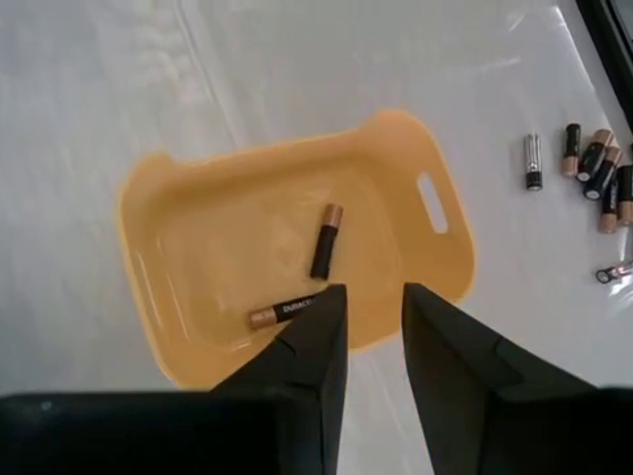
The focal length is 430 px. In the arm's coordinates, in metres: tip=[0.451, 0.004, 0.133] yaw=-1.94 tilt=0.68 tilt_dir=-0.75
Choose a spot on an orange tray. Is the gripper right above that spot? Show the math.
Orange tray: at (206, 251)
Spot straight below the gripper: (283, 331)
Gap right in the image ≈ -0.043 m
Gap up in the image ≈ 0.040 m
Image right, in the arm's axes = (cos(yaw), sin(yaw)) = (cos(-1.94), sin(-1.94)) = (-0.361, -0.933)
Image up, in the arm's axes = (-sin(yaw), cos(yaw)) = (0.933, -0.361)
Move = gap right × image right + gap up × image up = -0.043 × (-0.361, -0.933) + 0.040 × (0.933, -0.361) = (0.053, 0.026) m
Target = tip + move = (0.451, 0.004) + (0.053, 0.026) = (0.504, 0.030) m
Distance to move = √(0.053² + 0.026²) = 0.059 m
Lined up (within 0.02 m)? 0.059 ≥ 0.02, so no
